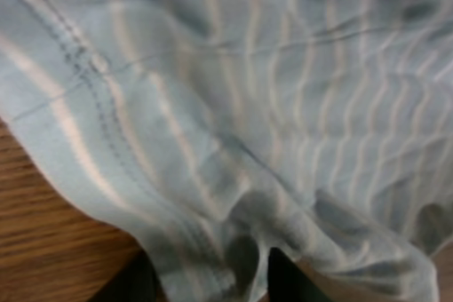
Is the striped cloth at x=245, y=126 on the gripper's right or left side?
right
